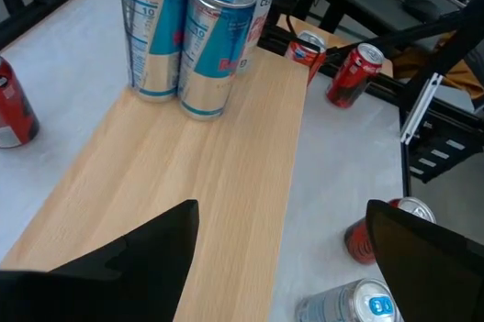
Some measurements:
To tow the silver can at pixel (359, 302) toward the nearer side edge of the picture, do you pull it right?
yes

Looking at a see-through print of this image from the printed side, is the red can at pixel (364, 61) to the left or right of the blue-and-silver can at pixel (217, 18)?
right

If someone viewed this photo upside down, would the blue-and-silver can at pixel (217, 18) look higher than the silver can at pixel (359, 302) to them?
no

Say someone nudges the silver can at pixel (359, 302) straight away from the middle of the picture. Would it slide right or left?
right

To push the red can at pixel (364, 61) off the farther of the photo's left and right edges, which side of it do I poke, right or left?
right

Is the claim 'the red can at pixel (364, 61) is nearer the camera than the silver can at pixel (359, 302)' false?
yes

